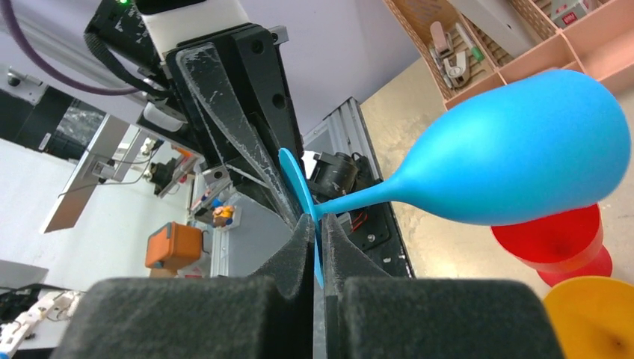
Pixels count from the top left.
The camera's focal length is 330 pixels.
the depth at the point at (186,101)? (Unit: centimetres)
19.7 cm.

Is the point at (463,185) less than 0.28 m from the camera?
Yep.

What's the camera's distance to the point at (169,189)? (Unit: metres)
1.610 m.

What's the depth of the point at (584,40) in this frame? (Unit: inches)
16.5 in.

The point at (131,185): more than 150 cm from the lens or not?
Yep.

